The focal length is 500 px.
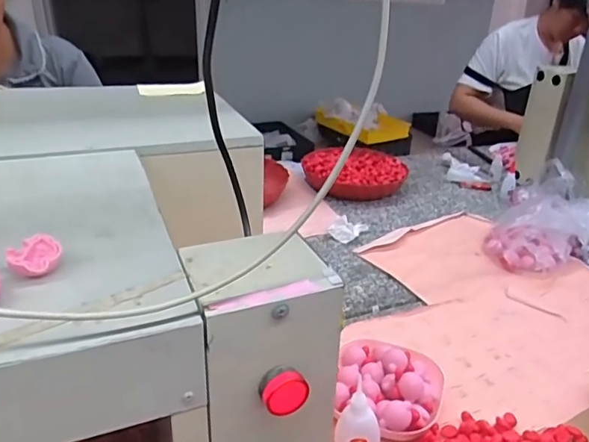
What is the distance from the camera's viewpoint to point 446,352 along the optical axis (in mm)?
671

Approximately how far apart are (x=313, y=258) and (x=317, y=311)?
0.134 ft

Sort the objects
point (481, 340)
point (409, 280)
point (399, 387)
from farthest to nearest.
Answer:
point (409, 280) > point (481, 340) > point (399, 387)

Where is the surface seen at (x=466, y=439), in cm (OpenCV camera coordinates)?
(18.3, 23.2, 52.4)

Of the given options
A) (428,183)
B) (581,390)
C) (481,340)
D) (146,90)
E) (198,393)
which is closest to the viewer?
(198,393)

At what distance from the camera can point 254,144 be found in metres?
0.572

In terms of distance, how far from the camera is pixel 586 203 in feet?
2.996

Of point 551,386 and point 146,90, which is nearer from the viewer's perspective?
point 551,386

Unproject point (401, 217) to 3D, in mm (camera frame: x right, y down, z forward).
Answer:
(232, -7, 1076)

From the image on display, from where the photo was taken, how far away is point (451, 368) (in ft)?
2.114

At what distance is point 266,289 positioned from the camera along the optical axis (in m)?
0.295

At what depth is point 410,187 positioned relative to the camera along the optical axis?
1228mm

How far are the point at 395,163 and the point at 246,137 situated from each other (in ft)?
2.397

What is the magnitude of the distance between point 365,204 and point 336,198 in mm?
68

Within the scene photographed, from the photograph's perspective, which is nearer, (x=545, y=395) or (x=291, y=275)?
(x=291, y=275)

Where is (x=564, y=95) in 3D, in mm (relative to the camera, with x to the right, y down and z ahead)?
(614, -284, 1107)

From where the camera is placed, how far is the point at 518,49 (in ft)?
5.505

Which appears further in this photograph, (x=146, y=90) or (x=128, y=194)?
(x=146, y=90)

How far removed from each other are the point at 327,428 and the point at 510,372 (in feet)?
1.266

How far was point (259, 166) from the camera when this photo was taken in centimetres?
57.8

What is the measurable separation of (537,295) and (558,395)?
0.234 meters

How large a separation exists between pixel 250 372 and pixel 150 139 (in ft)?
1.737

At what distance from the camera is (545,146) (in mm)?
1164
